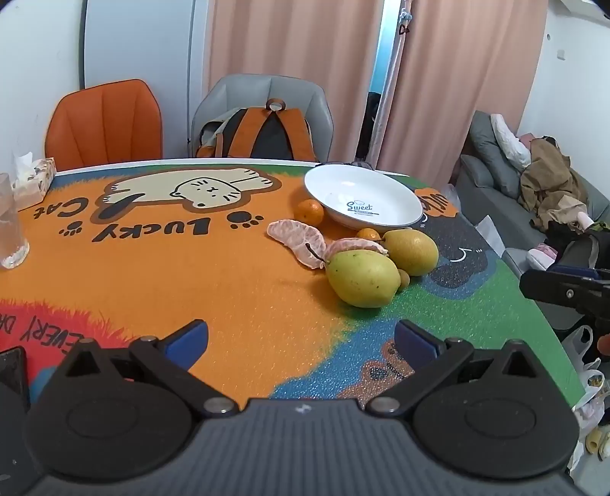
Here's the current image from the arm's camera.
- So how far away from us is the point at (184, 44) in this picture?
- From the viewpoint of this photo, the point at (184, 44) is 80.0 centimeters away.
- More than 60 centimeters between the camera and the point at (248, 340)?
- no
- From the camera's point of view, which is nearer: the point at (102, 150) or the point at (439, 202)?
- Between the point at (102, 150) and the point at (439, 202), the one more in the foreground is the point at (439, 202).
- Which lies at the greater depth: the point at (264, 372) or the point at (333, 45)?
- Out of the point at (264, 372) and the point at (333, 45), the one further from the camera is the point at (333, 45).
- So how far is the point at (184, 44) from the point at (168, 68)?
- The estimated distance from the point at (168, 68) to the point at (184, 44) is 11.6 centimeters.
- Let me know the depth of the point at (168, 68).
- Relative to the camera, the point at (168, 68) sits at a depth of 84.2 centimeters.
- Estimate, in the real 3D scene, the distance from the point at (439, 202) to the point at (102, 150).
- The real-world distance between the point at (439, 202) and the point at (102, 150) is approximately 113.5 centimeters.
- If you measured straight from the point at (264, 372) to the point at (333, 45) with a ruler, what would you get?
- A straight line from the point at (264, 372) to the point at (333, 45) would be 164.4 centimeters long.
